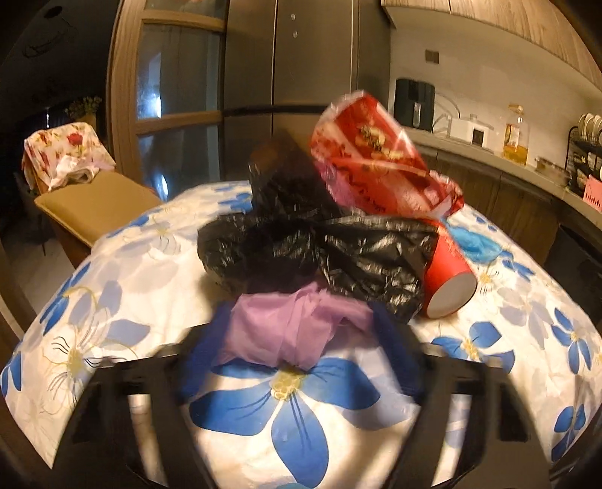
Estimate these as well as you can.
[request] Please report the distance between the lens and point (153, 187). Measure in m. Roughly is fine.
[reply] 0.96 m from the camera.
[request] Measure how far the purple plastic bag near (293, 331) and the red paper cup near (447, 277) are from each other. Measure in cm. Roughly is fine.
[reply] About 12 cm apart.
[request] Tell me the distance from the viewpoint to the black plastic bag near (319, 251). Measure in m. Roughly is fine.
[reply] 0.16 m from the camera.
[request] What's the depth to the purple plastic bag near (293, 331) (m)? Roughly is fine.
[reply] That's 0.11 m.
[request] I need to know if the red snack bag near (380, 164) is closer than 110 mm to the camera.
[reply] nope
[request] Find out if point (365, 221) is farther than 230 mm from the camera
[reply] nope
